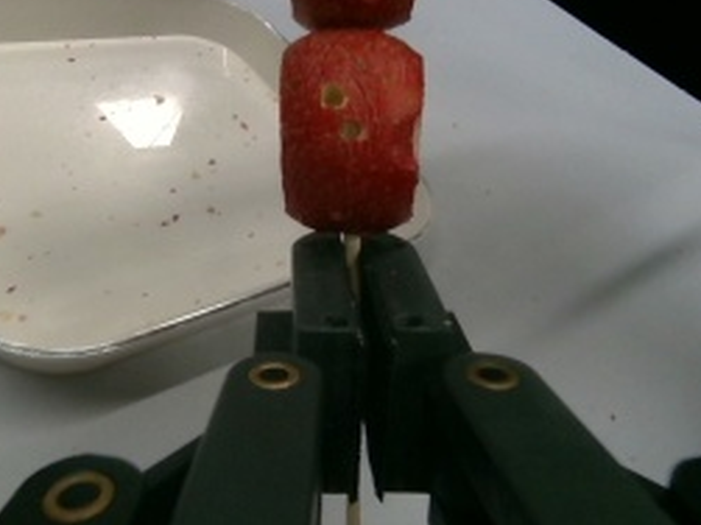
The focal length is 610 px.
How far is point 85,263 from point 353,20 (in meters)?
0.10

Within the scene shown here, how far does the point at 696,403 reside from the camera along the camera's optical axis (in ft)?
0.70

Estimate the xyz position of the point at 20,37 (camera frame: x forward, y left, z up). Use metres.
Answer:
(0.204, 0.119, 0.081)

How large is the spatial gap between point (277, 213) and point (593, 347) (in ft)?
0.38

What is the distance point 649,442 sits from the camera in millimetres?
191

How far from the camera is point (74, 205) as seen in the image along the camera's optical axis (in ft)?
0.54

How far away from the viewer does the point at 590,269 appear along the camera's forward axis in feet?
0.81

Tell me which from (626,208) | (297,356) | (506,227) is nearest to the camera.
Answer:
(297,356)

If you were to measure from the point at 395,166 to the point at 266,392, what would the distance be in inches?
1.41

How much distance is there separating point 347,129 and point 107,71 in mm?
165

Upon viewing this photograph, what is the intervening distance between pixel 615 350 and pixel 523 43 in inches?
9.78

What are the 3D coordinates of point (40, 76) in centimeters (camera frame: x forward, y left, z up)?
(19.6, 10.7, 6.4)

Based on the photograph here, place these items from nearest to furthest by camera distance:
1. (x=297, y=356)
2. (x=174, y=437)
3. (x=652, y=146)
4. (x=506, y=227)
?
(x=297, y=356) → (x=174, y=437) → (x=506, y=227) → (x=652, y=146)

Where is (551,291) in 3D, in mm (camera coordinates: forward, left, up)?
(226, -71, -10)

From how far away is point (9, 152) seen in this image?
0.17 m

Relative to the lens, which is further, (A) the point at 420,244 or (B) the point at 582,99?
(B) the point at 582,99

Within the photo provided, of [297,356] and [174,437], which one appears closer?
[297,356]

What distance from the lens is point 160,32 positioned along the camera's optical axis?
241 millimetres

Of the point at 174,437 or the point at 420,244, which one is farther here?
the point at 420,244

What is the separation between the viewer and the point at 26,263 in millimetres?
146

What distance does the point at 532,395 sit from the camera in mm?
68

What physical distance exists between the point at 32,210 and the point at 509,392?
0.14 metres

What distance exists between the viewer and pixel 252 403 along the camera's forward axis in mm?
65
